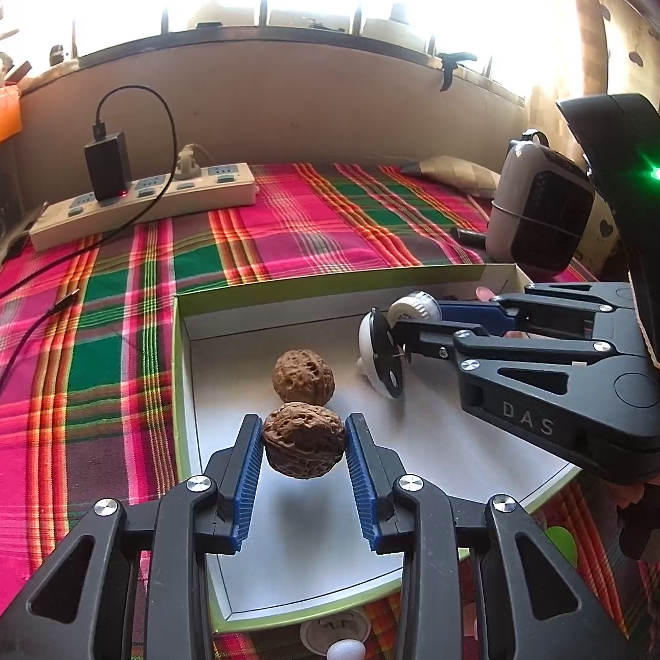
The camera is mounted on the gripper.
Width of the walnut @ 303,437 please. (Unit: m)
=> ~0.028 m.
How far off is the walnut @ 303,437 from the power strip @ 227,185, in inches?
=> ~10.3 in.
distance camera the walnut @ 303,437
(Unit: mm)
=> ~102 mm.
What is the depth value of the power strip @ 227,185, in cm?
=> ~27.3 cm.
